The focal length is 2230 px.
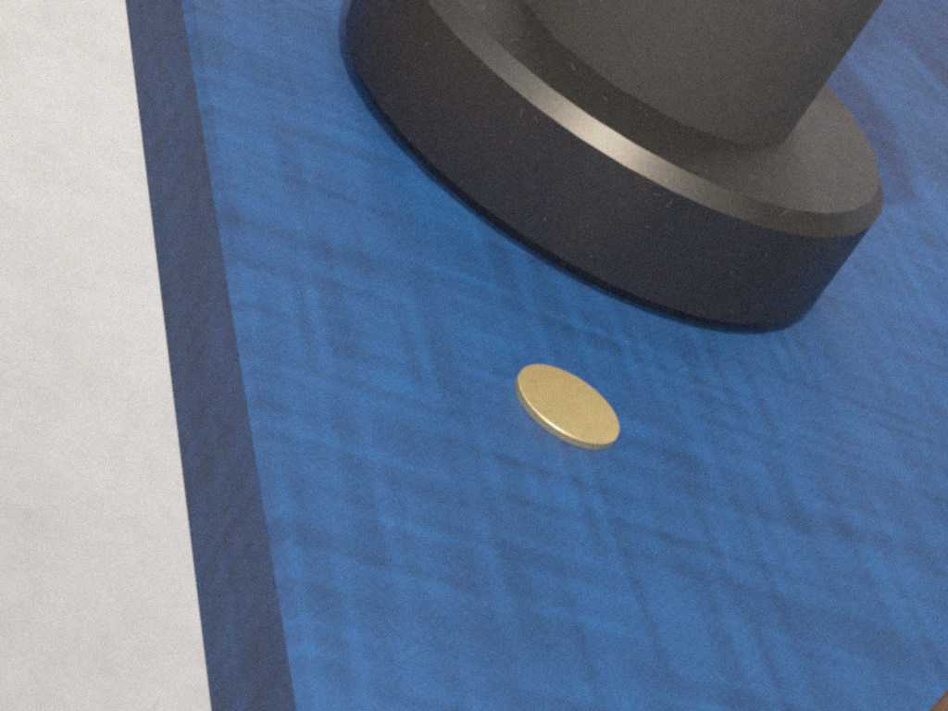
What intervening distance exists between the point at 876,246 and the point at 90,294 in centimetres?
112.0

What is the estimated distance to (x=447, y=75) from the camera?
1.647 feet

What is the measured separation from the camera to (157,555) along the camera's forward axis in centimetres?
146.7

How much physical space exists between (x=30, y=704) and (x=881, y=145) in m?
0.770

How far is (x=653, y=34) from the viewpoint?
506 millimetres

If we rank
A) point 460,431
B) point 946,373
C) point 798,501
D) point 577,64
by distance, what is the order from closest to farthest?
point 460,431, point 798,501, point 577,64, point 946,373

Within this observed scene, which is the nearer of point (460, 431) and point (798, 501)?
point (460, 431)

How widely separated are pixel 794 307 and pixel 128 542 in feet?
3.225

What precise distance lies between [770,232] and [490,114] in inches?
2.73

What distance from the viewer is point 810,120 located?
0.563m

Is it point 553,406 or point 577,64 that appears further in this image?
point 577,64

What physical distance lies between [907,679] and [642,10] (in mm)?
163

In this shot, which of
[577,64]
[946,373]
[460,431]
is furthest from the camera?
[946,373]

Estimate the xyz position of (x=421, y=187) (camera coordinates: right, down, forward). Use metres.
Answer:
(-0.012, -0.038, 0.505)

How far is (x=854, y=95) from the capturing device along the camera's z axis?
71.4 centimetres

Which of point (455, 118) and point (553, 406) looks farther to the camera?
point (455, 118)

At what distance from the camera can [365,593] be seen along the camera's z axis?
374 millimetres

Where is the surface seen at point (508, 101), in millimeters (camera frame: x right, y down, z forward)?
(8, -56, 494)

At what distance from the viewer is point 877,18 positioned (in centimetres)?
79.5

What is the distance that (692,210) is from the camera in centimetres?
49.6

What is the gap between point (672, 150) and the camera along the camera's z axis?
1.642 ft

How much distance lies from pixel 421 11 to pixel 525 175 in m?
0.046

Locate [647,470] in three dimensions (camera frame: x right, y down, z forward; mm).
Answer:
(35, 24, 456)
